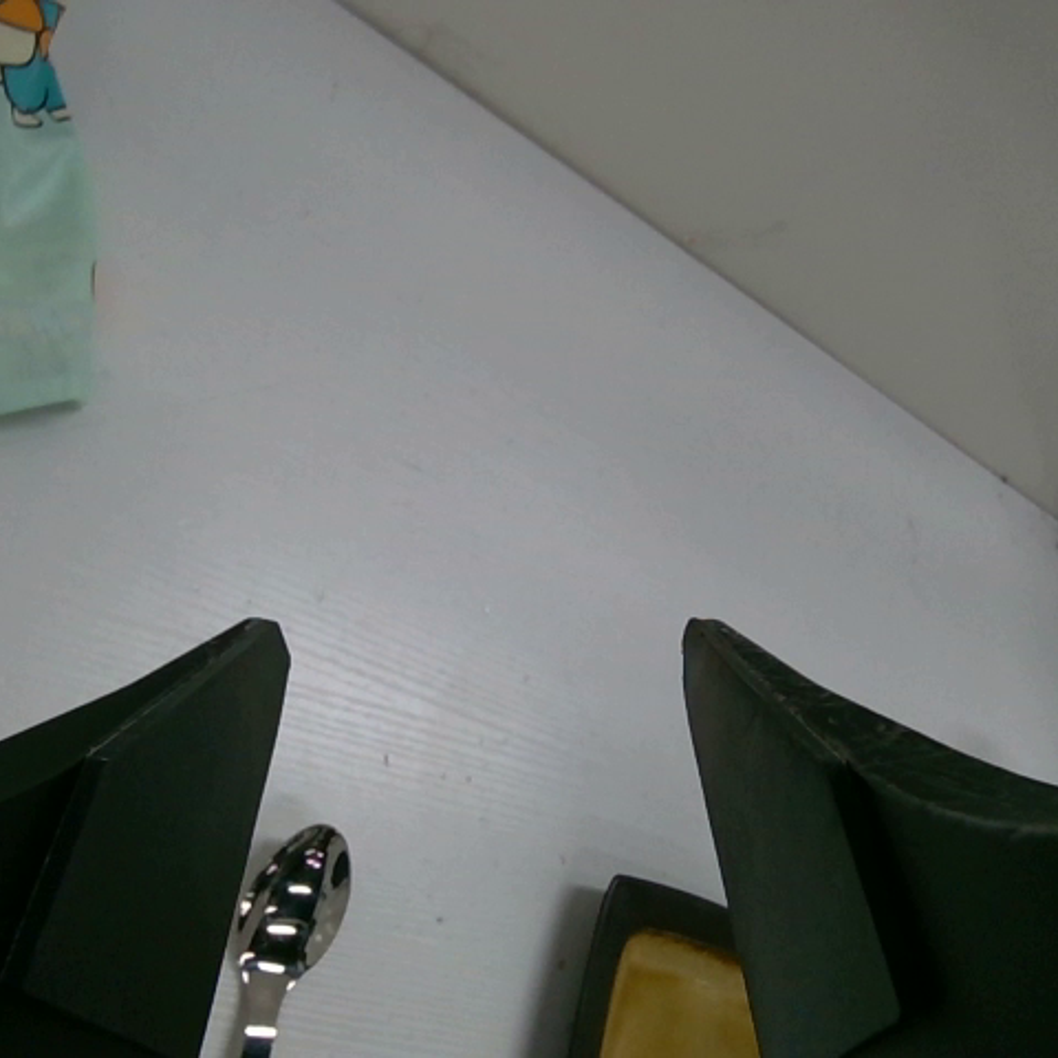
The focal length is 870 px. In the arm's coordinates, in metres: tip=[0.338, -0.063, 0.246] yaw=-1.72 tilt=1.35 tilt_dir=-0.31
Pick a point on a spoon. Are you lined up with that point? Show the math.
Spoon: pixel (294, 902)
Where the gripper would land if lowered vertically: (155, 790)
Error right in the picture ≈ 0.051 m
Error up in the picture ≈ -0.040 m
Picture right, in the arm's axes = (cos(yaw), sin(yaw)) = (cos(-1.72), sin(-1.72)) = (-0.149, -0.989)
Picture up, in the arm's axes = (-sin(yaw), cos(yaw)) = (0.989, -0.149)
Move = error right × picture right + error up × picture up = 0.051 × (-0.149, -0.989) + (-0.040) × (0.989, -0.149) = (-0.047, -0.044) m
Goal = tip + move = (0.338, -0.063) + (-0.047, -0.044) = (0.291, -0.107) m
Length of the move = √((-0.047)² + (-0.044)²) = 0.064 m
Lined up (within 0.02 m)? 0.064 ≥ 0.02, so no
